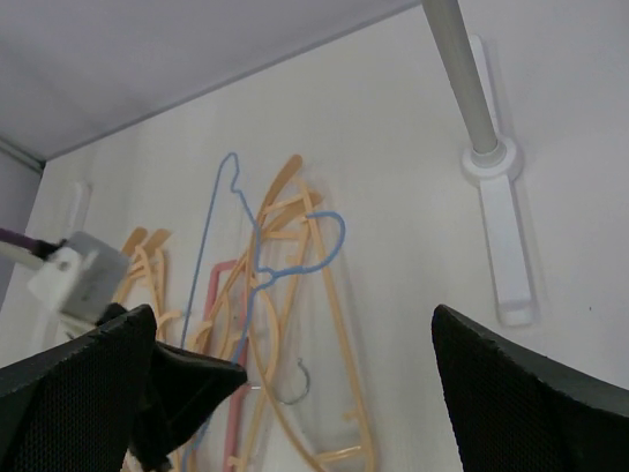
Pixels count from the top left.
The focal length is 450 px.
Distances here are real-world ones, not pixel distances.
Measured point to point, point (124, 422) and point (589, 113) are 54.6 cm apart.
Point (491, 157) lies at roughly 48.3 cm from the camera.
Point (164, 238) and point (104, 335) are 62.2 cm apart.
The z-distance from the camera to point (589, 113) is 49.7 cm.
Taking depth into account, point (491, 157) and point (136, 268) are 51.3 cm apart.
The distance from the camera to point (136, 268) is 67.8 cm.
